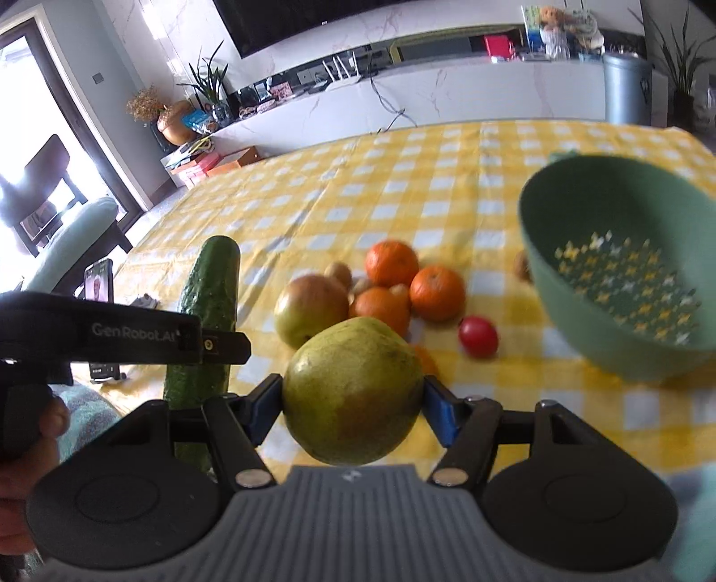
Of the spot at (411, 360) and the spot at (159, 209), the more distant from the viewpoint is the spot at (159, 209).
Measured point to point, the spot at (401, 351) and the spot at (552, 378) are 14.4 centimeters apart.
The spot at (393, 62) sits 154.8 centimeters from the camera.
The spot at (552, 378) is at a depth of 19.4 centimeters.
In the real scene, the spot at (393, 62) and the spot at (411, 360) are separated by 200.1 centimeters, point to point.
